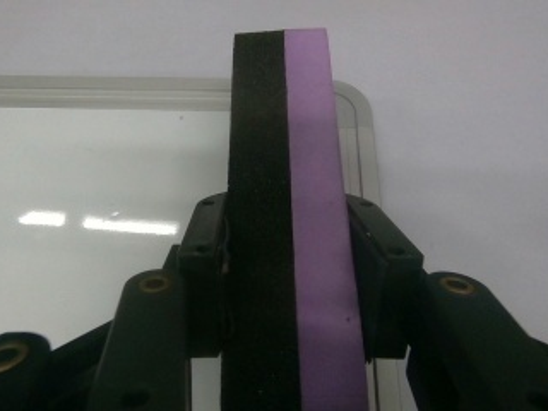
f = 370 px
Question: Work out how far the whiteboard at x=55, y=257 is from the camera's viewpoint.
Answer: 13.2 cm

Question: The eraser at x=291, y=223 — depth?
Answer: 9.2 cm

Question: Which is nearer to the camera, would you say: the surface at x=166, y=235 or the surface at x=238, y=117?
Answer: the surface at x=238, y=117

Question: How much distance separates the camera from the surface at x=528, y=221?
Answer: 15.3 cm

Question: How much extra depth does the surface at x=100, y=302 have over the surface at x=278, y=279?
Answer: 4.1 cm

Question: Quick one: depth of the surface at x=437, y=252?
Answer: 14.6 cm

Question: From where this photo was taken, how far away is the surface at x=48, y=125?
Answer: 15.5 cm

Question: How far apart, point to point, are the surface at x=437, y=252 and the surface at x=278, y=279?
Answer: 8.6 cm

